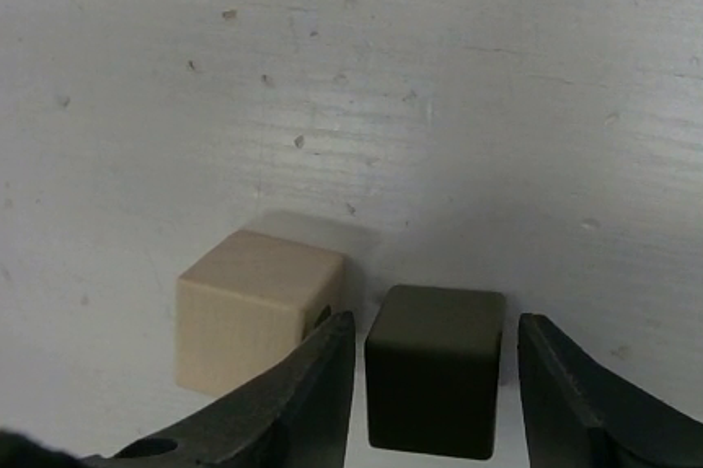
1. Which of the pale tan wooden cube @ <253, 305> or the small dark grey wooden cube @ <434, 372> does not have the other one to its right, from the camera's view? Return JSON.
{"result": "the small dark grey wooden cube"}
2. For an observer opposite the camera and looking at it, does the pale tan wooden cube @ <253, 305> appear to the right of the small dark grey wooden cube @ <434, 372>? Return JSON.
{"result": "yes"}
